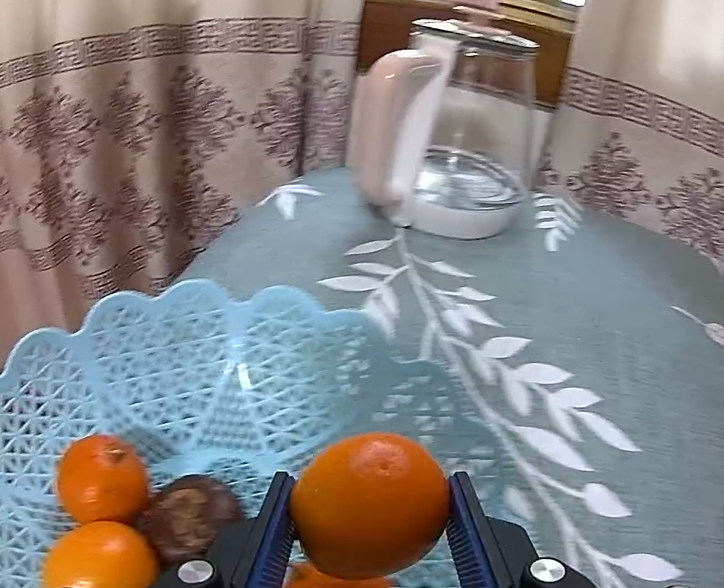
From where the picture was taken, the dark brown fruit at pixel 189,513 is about 5 in away.
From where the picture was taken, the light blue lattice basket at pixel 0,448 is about 5 in away.
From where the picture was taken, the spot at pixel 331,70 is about 22 in away.
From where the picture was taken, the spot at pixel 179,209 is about 27 in away.
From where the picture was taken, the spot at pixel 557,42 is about 19 in away.
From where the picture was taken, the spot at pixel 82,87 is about 21 in away.
